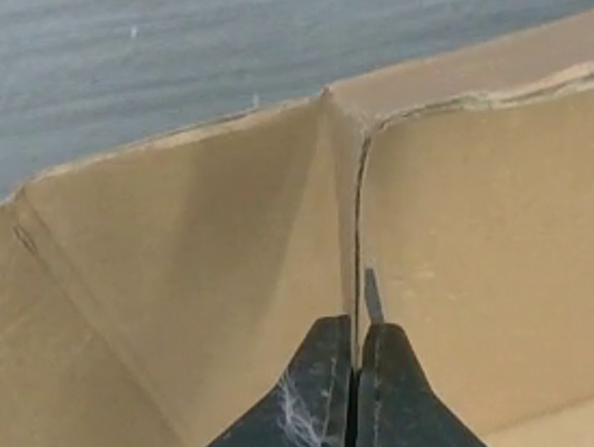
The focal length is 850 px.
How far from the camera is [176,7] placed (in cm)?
33.7

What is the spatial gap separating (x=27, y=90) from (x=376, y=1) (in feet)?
0.457

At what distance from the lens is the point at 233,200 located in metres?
0.183

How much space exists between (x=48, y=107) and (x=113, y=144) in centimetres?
3.0

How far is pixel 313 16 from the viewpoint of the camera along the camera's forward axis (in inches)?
13.12

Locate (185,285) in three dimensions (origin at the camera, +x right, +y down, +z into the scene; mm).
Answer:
(-25, 14, 196)

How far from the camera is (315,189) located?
0.603 ft

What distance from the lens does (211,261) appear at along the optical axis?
7.61 inches

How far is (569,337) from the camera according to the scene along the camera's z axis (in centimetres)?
25.6

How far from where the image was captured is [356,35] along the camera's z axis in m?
0.331

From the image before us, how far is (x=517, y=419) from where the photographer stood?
28.9 centimetres

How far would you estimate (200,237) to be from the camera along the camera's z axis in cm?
18.8

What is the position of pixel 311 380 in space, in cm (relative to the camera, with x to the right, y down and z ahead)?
(0.2, 2.1, 11.3)

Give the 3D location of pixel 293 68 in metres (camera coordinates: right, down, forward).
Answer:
(-0.001, -0.060, 0.330)
